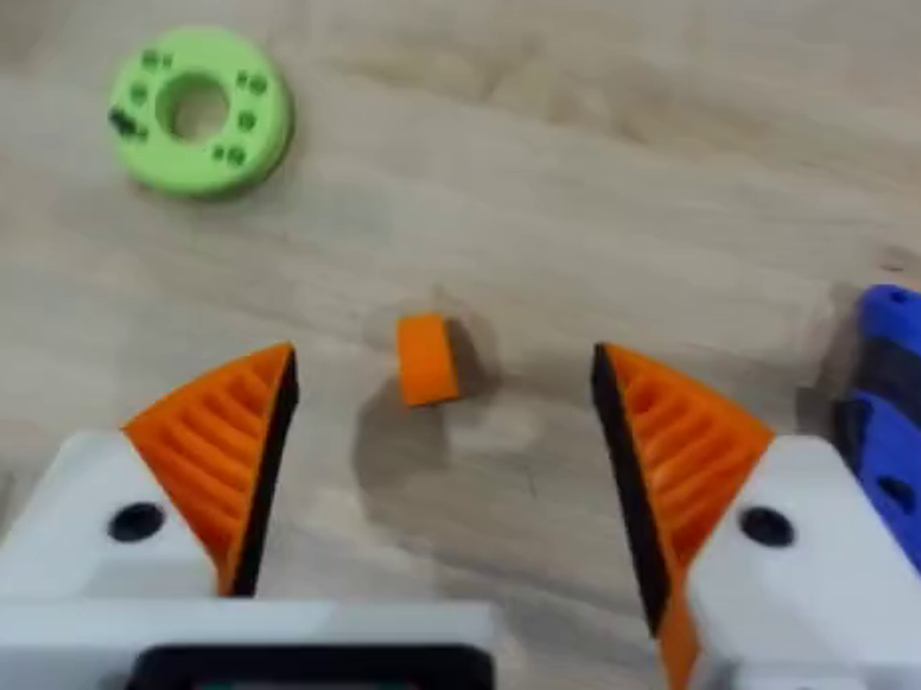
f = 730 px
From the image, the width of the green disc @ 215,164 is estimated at 89mm.
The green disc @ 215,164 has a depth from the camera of 355mm.
